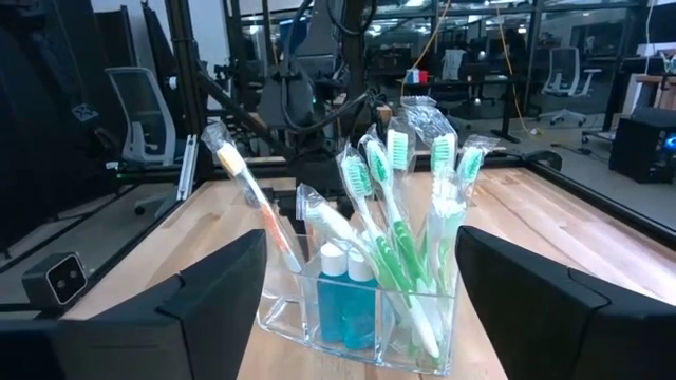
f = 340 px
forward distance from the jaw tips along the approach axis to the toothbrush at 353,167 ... 5.5 in
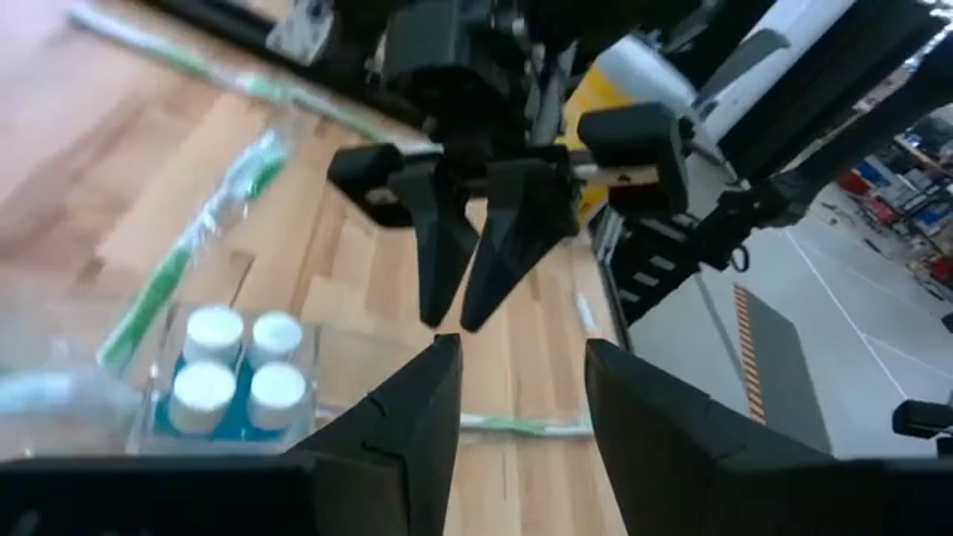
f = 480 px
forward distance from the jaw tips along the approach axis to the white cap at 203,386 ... 2.7 in
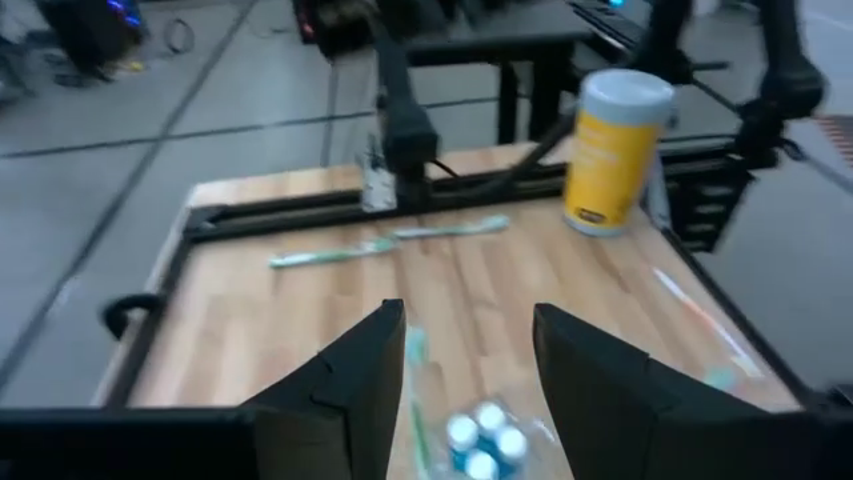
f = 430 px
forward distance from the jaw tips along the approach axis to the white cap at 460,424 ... 7.4 in
